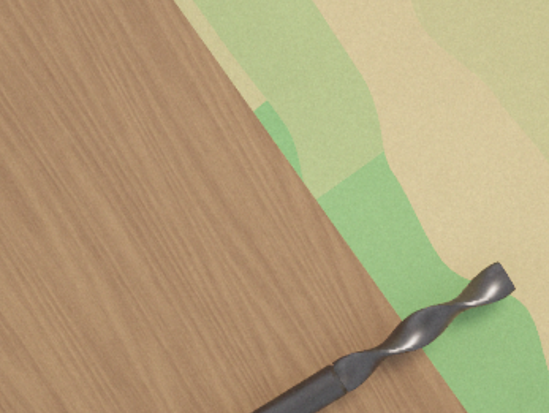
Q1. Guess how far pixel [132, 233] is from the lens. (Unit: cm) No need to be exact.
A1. 19

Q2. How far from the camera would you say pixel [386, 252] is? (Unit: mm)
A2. 188

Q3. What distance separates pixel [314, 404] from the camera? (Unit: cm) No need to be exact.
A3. 18

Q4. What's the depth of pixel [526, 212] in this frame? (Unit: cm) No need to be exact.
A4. 19

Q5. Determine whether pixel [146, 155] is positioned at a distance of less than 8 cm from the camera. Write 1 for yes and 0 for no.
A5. 0

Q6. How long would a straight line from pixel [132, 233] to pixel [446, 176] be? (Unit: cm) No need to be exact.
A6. 10

